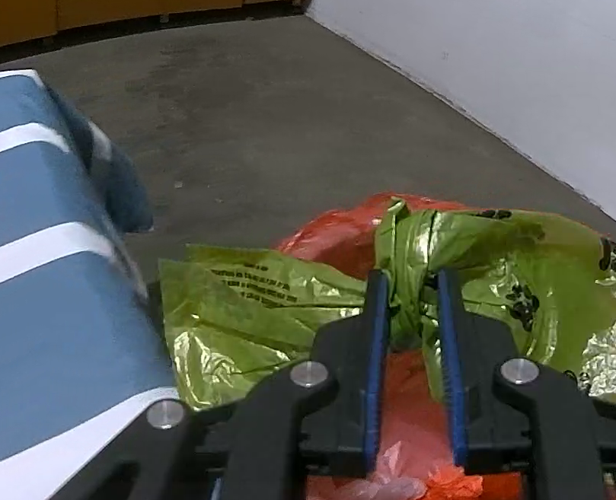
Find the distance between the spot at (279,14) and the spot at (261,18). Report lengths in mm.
That's roughly 127 millimeters.

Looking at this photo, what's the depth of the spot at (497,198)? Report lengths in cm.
The depth is 121.4 centimeters.

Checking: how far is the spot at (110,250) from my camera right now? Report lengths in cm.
About 28.4 centimeters from the camera.

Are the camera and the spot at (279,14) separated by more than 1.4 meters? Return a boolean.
True

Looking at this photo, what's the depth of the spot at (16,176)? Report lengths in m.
Maybe 0.293 meters.

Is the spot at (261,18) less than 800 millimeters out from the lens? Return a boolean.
False

